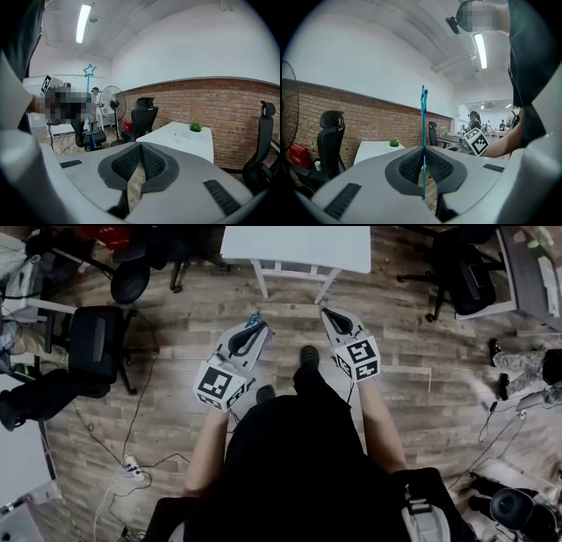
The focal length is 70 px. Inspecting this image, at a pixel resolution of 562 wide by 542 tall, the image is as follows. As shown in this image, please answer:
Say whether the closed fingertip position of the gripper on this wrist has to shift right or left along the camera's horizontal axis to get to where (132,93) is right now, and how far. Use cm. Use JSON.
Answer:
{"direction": "left", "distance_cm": 22.1}

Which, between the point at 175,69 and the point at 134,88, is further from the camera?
the point at 134,88

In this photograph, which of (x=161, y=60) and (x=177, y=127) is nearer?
(x=177, y=127)

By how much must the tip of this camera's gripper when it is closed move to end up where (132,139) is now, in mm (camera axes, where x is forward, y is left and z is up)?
(872, 107, -430)

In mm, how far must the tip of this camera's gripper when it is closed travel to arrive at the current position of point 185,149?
520

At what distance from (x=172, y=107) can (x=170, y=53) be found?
0.960 m

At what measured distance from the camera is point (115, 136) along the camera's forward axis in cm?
207.1

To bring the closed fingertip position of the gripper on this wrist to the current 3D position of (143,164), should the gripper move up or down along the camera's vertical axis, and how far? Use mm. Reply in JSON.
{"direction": "down", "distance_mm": 37}

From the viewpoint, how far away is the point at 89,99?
6.16 inches

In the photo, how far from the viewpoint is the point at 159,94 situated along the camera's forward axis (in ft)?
4.194

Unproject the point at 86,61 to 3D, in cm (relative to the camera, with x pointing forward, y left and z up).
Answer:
(201.4, 233.0, 207.2)

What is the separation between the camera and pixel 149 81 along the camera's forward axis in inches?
50.31

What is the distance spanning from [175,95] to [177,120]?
1.399ft

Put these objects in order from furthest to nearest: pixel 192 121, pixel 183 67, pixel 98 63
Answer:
pixel 98 63 → pixel 192 121 → pixel 183 67

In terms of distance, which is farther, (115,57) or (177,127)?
(115,57)

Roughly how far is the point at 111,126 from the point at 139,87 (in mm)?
2173

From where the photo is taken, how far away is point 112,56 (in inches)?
101.19

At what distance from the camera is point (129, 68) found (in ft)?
5.749

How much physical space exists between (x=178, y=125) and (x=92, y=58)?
12.940ft

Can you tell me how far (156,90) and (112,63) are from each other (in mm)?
2926

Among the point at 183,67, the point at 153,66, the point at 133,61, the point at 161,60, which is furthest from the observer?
the point at 133,61

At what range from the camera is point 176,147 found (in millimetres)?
440

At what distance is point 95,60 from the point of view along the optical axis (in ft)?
7.393

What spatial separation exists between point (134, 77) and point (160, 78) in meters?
0.787

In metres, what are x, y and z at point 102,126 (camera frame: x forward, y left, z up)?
(1.869, 1.186, -0.551)

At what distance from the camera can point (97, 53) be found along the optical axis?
213.9 centimetres

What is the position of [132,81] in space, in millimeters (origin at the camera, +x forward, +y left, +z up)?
(1662, 191, 714)
